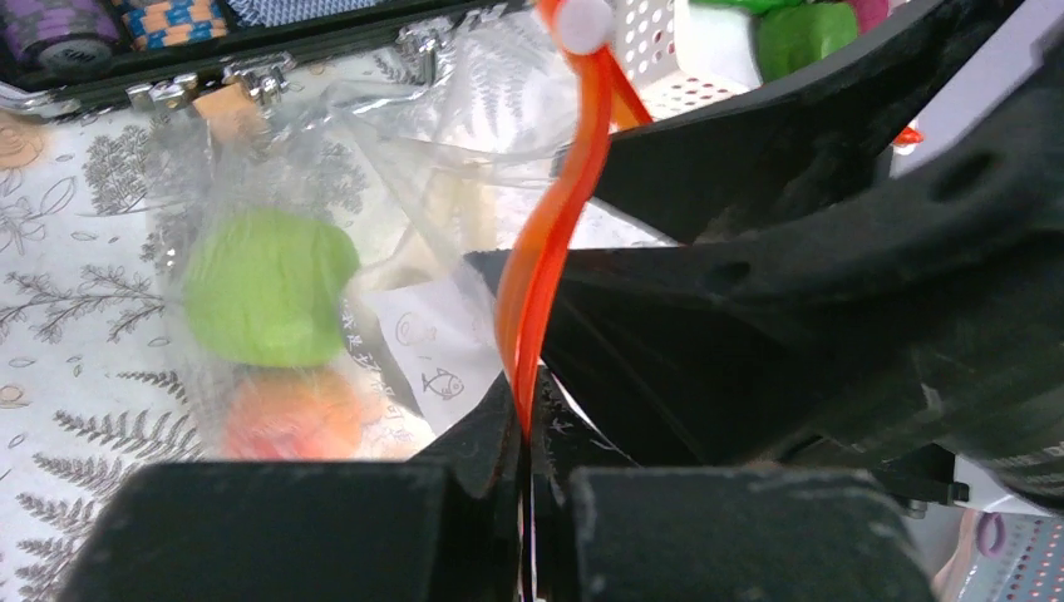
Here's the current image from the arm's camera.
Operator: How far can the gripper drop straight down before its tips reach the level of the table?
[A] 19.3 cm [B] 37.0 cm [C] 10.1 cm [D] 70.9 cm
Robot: A
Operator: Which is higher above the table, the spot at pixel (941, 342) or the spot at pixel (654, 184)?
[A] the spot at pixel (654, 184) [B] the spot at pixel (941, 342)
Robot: B
